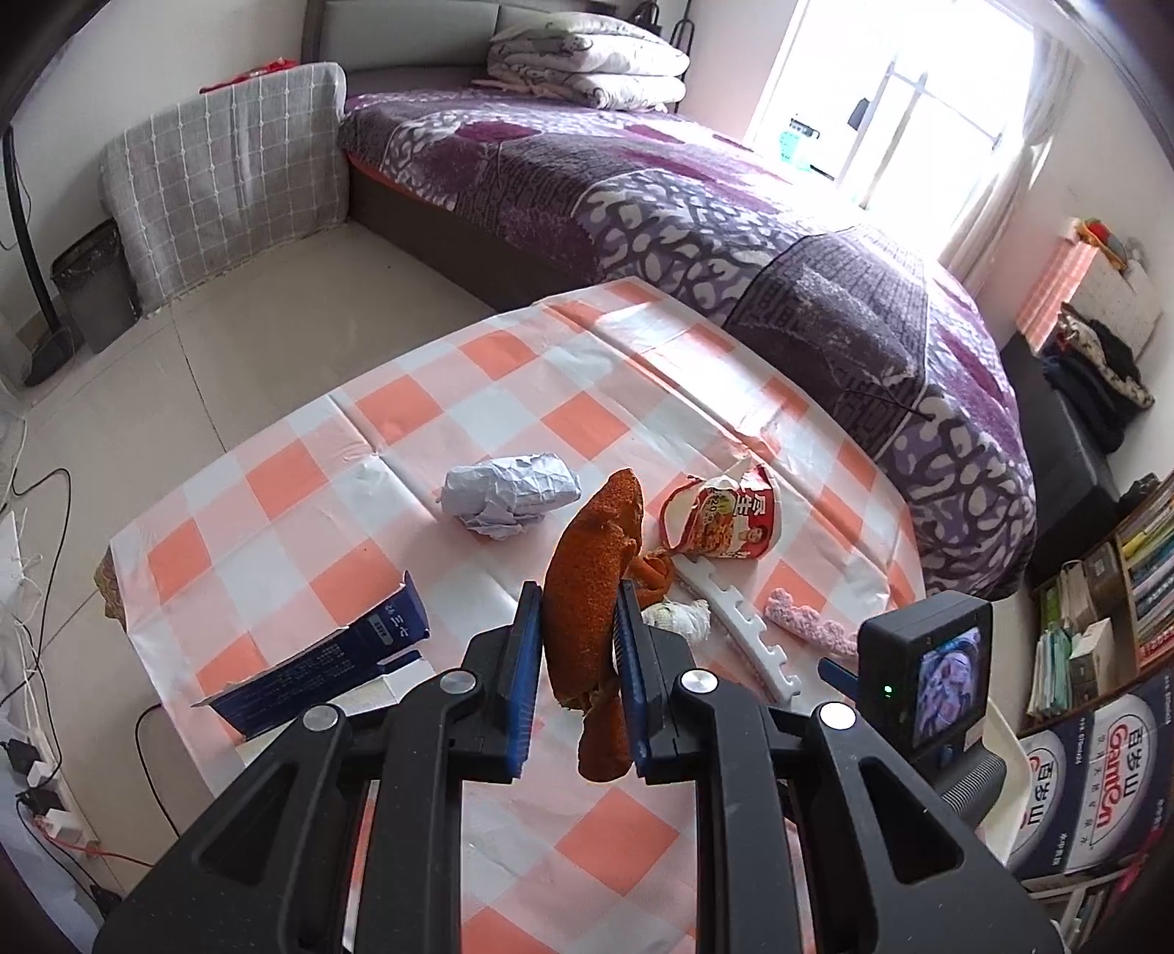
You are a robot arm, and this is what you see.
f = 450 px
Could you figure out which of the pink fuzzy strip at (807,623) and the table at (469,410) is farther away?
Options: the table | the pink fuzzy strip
the table
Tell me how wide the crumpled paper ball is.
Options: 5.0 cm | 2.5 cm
5.0 cm
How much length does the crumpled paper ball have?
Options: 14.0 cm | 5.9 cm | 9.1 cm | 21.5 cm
9.1 cm
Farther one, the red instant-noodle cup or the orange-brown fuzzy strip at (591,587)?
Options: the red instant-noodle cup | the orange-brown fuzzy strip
the red instant-noodle cup
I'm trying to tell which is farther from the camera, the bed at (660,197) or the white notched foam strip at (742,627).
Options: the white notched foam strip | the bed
the bed
